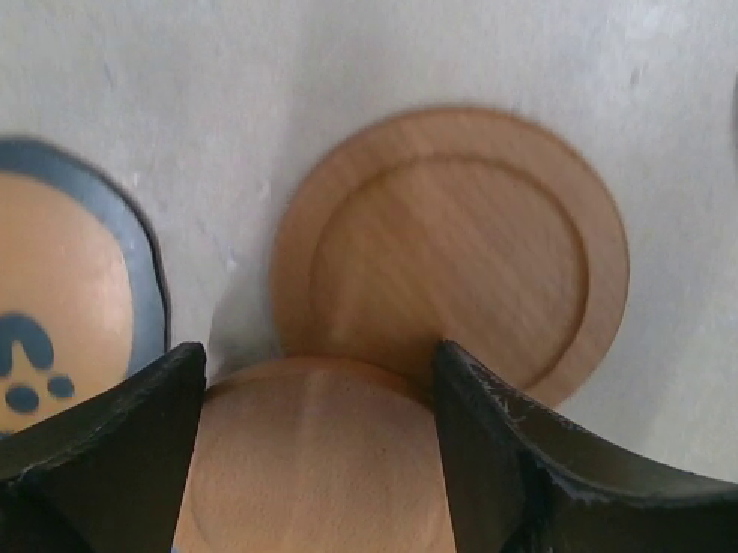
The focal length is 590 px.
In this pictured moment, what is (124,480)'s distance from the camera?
9.2 centimetres

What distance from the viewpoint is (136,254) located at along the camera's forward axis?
148 millimetres

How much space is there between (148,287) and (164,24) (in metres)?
0.065

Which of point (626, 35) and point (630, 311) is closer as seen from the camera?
point (626, 35)

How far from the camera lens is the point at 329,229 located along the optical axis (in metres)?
0.146

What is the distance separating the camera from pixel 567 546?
0.204ft

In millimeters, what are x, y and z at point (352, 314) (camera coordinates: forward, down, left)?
(152, 10, 4)

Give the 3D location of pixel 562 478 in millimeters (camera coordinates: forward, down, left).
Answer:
(66, 23, -22)

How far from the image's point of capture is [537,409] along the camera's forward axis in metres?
0.100

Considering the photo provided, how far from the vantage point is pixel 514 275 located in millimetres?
148

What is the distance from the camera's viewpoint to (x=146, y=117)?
5.44 inches

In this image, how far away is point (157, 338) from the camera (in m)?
0.156

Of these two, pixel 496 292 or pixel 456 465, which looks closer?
pixel 456 465

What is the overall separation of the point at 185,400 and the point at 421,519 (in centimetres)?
6.8

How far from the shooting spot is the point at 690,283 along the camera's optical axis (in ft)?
0.510

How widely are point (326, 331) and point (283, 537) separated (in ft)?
0.180

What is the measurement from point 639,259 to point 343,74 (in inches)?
3.51

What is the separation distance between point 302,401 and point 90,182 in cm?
7.6

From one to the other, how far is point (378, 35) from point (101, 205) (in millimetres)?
80

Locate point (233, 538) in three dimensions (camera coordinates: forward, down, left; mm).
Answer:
(154, 69, 36)
